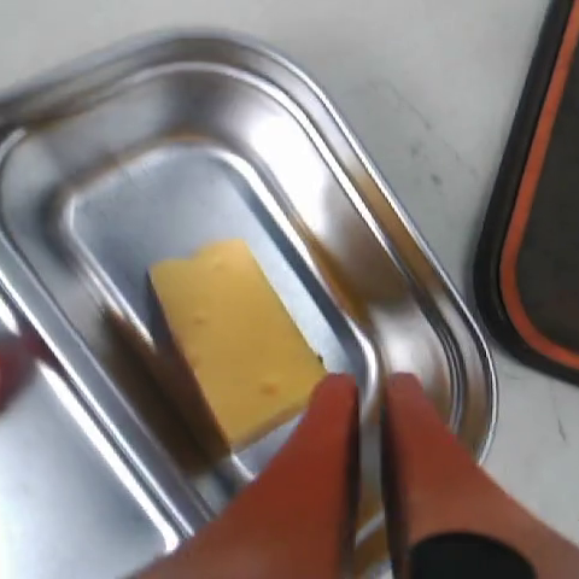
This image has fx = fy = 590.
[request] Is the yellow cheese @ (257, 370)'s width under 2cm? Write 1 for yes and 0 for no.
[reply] 0
